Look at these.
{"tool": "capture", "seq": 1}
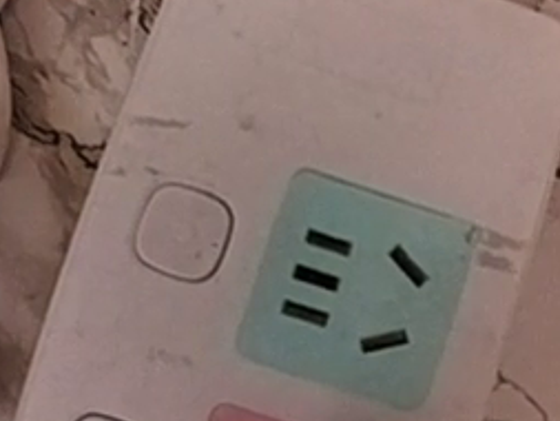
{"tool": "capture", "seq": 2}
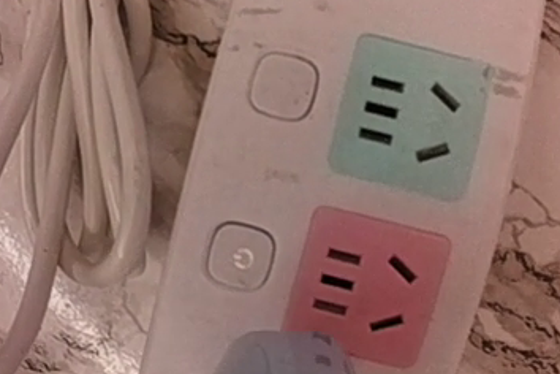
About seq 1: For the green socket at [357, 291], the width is 34 mm.
